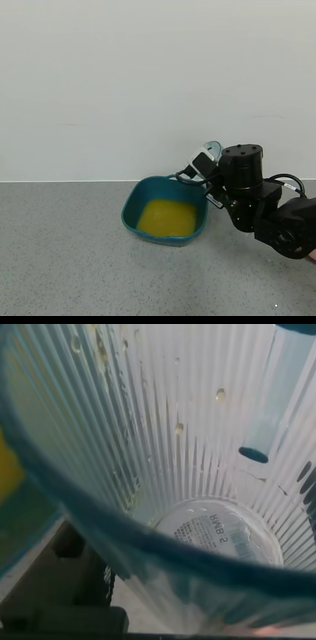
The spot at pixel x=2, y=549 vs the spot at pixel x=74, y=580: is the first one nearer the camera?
no

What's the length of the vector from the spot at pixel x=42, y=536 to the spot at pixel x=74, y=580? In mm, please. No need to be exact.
about 96 mm

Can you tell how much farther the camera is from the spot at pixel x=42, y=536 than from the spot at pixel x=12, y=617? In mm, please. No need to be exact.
about 96 mm

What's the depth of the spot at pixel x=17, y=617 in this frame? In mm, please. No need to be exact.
about 66 mm

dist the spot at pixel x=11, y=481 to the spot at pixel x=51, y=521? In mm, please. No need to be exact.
about 85 mm

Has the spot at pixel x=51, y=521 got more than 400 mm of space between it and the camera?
no

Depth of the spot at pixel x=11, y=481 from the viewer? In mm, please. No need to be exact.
about 229 mm

